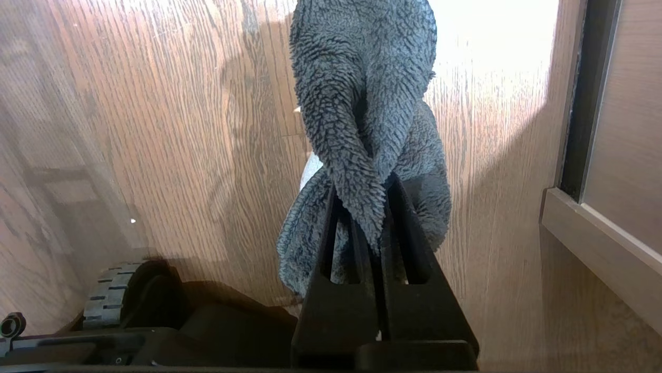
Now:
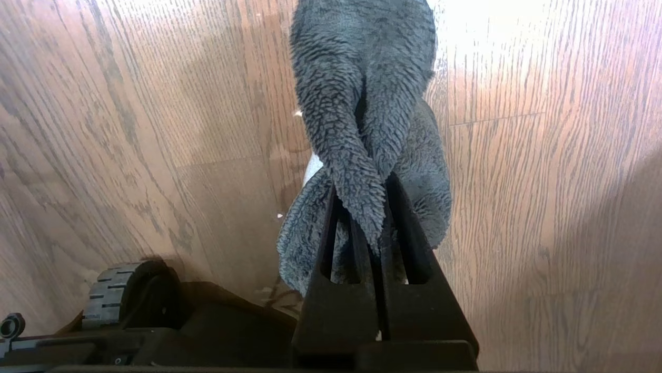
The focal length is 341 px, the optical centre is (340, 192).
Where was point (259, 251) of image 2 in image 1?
[117, 255]
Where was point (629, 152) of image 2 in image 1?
[473, 168]
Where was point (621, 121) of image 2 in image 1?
[459, 136]
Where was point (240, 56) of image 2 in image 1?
[65, 65]
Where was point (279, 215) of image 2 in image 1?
[130, 220]
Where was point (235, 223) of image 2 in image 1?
[89, 227]
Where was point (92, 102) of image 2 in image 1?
out of view
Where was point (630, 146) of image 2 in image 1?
[473, 163]
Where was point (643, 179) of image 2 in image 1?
[490, 195]
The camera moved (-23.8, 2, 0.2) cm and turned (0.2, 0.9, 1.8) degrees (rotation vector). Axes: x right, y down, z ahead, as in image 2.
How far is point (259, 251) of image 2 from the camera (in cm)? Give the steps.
Match in image 1: (117, 255)
Lens distortion: small
Corrected for the turn = (117, 255) rotated by (-0.2, -0.9, -1.8) degrees = (111, 264)
Shift in x = 111 - 259 = -148 px
Pixels from centre = 111 - 340 = -229 px
Depth = (focal length · move right - pixels from centre · move ahead) / shift = (341 · (-23.8) - (-229) · 0.2) / (-148) = (-8115.8 - (-45.8)) / (-148) = -8070 / (-148) = 54.5 cm
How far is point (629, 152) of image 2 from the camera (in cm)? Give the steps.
Match in image 1: (473, 168)
Lens distortion: small
Corrected for the turn = (473, 168) rotated by (-0.2, -0.9, -1.8) degrees = (466, 165)
Shift in x = 466 - 629 = -163 px
Pixels from centre = 466 - 340 = 126 px
Depth = (focal length · move right - pixels from centre · move ahead) / shift = (341 · (-23.8) - 126 · 0.2) / (-163) = (-8115.8 - 25.2) / (-163) = -8141 / (-163) = 49.9 cm
